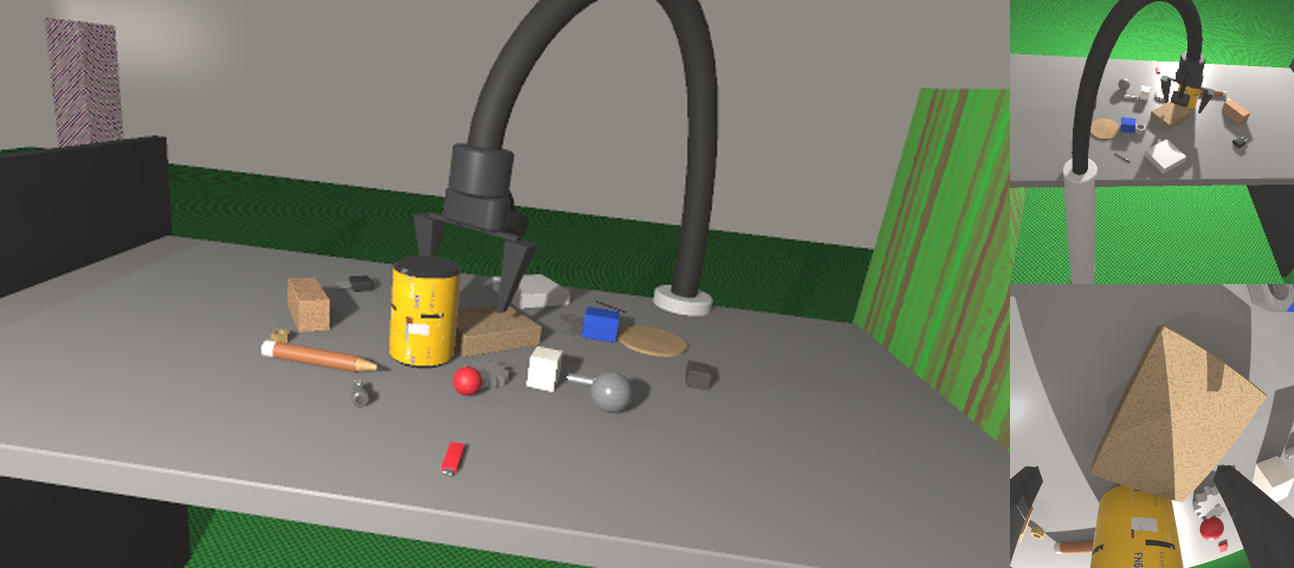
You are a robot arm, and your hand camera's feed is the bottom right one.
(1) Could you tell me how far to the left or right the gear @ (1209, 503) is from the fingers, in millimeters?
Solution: Approximately 82 mm to the right.
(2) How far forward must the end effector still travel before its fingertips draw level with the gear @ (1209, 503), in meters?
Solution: 0.037 m or so.
